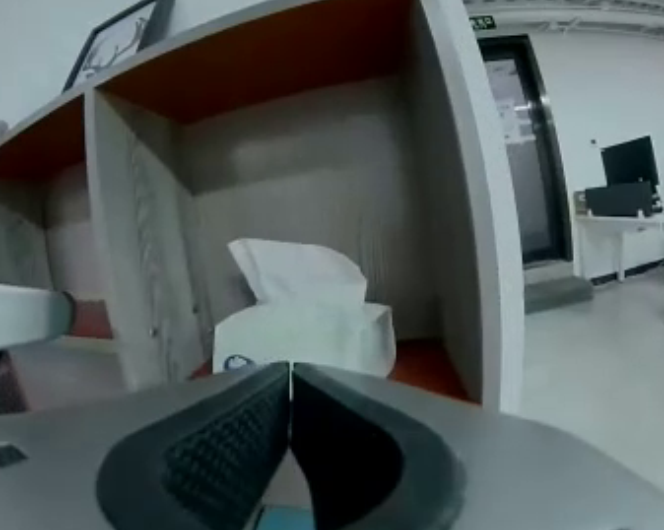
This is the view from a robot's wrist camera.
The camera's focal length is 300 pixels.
Query: The surface at (393, 103) — depth? Answer in centimetres. Leave out the unit.
Result: 25.7
Query: The surface at (359, 132) — depth? Answer in centimetres. Leave out the unit.
Result: 26.8
Query: The surface at (318, 107) — depth? Answer in centimetres. Leave out the unit.
Result: 26.7
Query: The surface at (566, 192) — depth? Answer in centimetres. Leave out the unit.
Result: 243.9
Query: The surface at (140, 0) — depth? Answer in centimetres. Leave out the unit.
Result: 25.6
Query: The surface at (182, 272) — depth? Answer in centimetres. Leave out the unit.
Result: 27.5
Query: dist the surface at (566, 192) to the surface at (182, 272)? Answer in centimetres. Leave out the unit.
Result: 329.1
Query: Give the depth of the surface at (288, 69) relative to the camera. Answer in centimetres. Leave out the unit.
Result: 21.4
